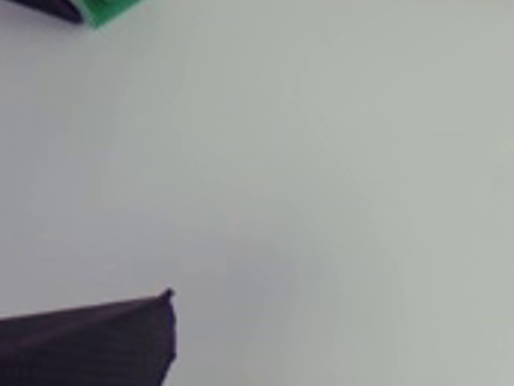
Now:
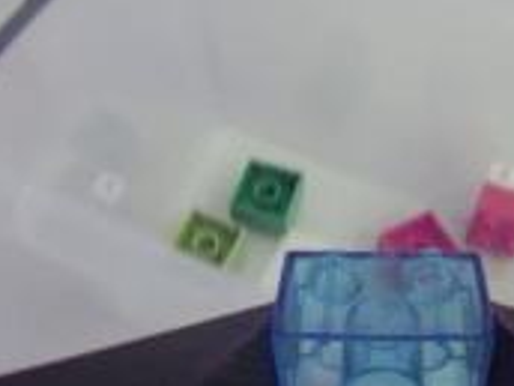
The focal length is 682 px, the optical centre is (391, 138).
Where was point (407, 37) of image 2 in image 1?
out of view
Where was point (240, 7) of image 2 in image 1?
out of view
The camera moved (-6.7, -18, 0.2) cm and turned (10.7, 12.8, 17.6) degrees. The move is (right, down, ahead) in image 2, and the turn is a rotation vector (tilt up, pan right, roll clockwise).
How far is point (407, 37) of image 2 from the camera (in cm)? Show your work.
In image 1: out of view, so can't triangulate
Depth by eye: about 30.9 cm
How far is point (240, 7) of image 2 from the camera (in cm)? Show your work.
In image 1: out of view, so can't triangulate
Depth by eye: about 32.7 cm
